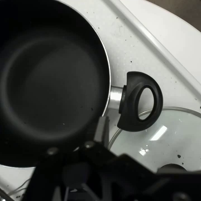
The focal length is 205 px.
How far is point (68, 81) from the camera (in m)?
0.398
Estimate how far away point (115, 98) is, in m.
0.277
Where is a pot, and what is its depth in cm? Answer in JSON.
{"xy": [52, 84], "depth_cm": 40.0}
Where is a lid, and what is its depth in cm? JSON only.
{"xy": [186, 134], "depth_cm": 37.9}
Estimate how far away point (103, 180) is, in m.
0.098
